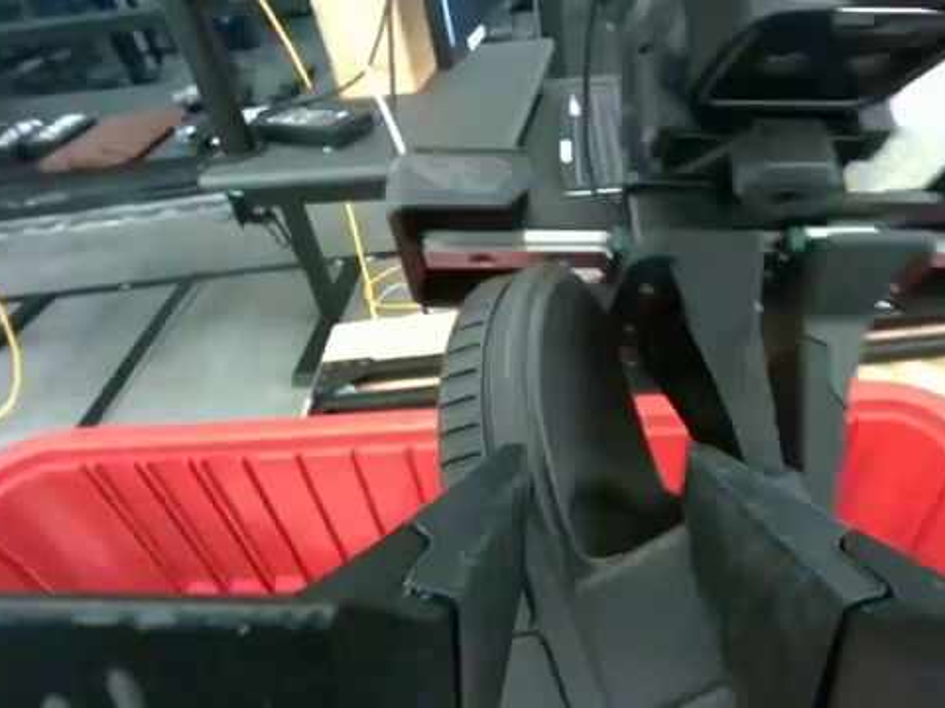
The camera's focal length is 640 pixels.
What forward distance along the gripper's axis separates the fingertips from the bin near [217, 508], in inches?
9.4 inches.
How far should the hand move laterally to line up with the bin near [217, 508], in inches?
Left 8.5 inches.
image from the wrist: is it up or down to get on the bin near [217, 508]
Down.
